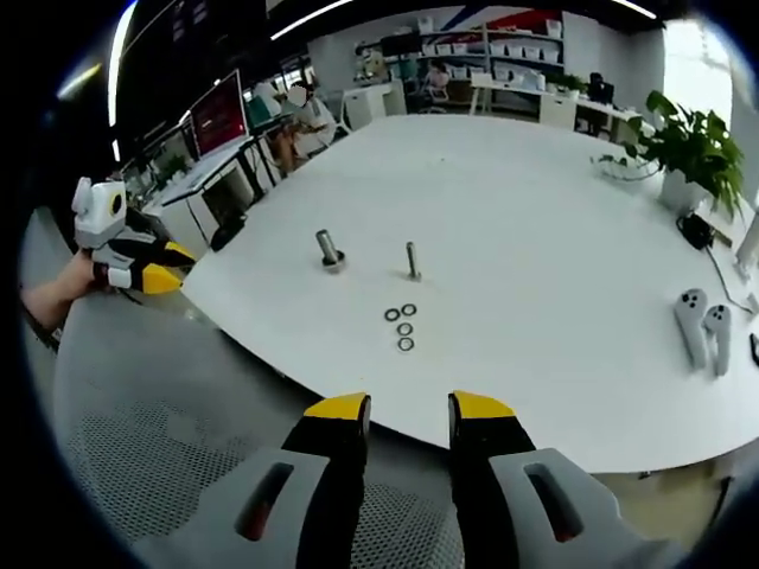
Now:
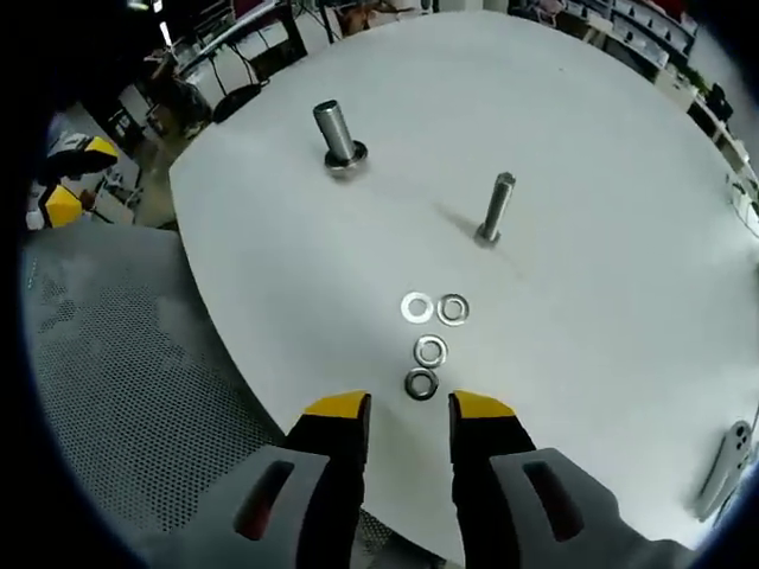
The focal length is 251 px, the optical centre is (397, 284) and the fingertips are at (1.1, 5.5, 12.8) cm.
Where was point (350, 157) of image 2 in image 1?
[336, 259]
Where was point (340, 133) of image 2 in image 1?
[330, 246]
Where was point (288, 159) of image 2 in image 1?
[294, 268]
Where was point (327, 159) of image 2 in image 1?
[324, 262]
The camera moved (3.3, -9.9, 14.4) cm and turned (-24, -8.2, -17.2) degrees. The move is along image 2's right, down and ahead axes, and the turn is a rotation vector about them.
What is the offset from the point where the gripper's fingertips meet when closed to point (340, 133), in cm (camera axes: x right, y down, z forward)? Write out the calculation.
Same point in image 1: (330, 246)
Lens distortion: too large to triangulate
Depth by eye ≈ 15.5 cm
Right of the camera ≈ -4.1 cm
Down from the camera ≈ -11.0 cm
From the fingertips = (right, down, depth) - fingertips = (-4.1, -11.0, 15.5) - (1.1, 5.5, 12.8) = (-5.2, -16.5, 2.7) cm
Is that point where the fingertips would close? no
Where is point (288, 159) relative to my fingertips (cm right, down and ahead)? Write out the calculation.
Same point in image 1: (294, 268)
Lens distortion: too large to triangulate
Depth by eye ≈ 21.7 cm
Right of the camera ≈ -11.2 cm
Down from the camera ≈ -12.9 cm
From the fingertips = (right, down, depth) - fingertips = (-11.2, -12.9, 21.7) - (1.1, 5.5, 12.8) = (-12.3, -18.4, 8.9) cm
Is that point where the fingertips would close? no
